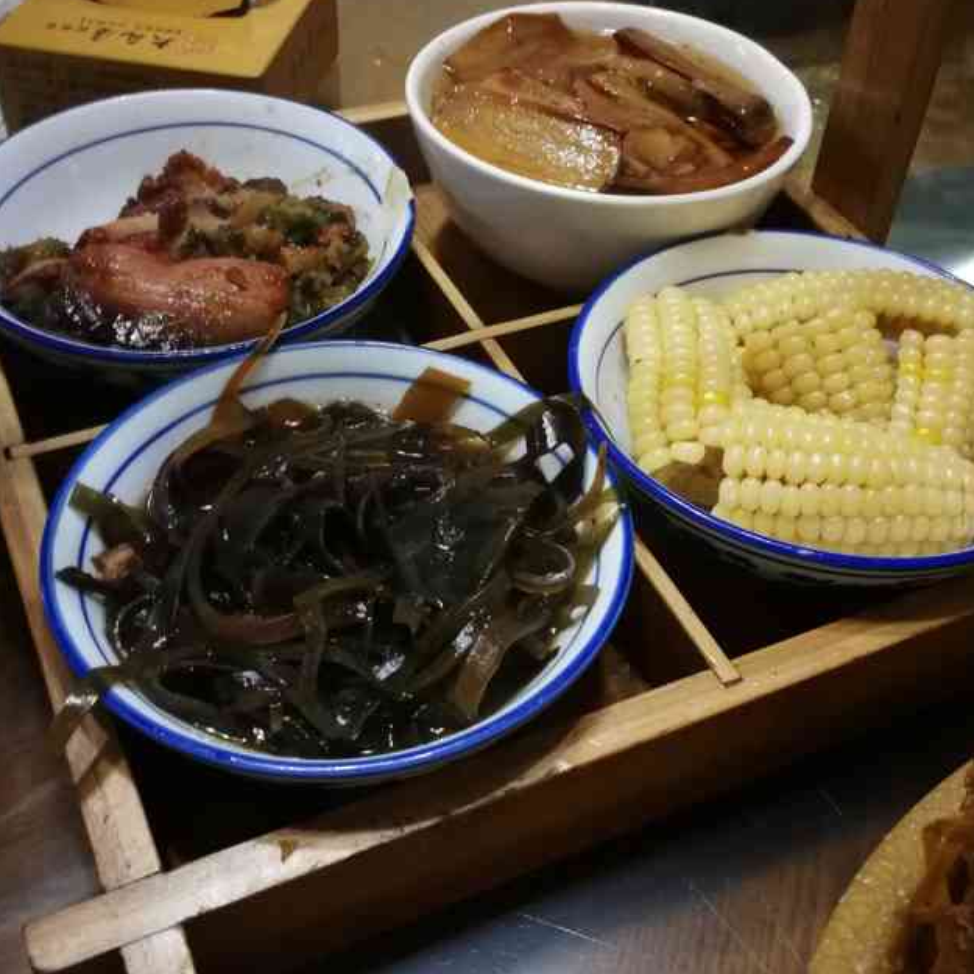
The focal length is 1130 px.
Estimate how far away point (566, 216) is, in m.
0.410
